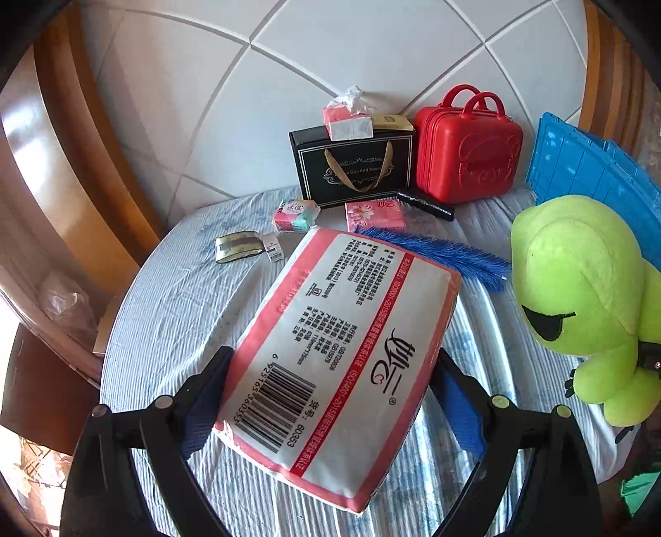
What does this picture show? A gripper's dark jaws reach around a package on a cloth-covered surface scattered with various items.
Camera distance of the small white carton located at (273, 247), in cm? 50.9 centimeters
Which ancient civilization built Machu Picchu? The Inca
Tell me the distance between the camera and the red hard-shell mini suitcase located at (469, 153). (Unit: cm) 44.2 centimeters
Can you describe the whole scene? A surface covered with a pale blue striped cloth sits against a tiled wall and holds a large pink and white package, small packs, a black box with a ribbon handle and a red case. A bright green plush toy and a blue plastic crate are on the right. Dark gripper jaws reach in from the bottom, and curved brown and tan shapes frame the sides.
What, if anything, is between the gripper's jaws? A pink and white package
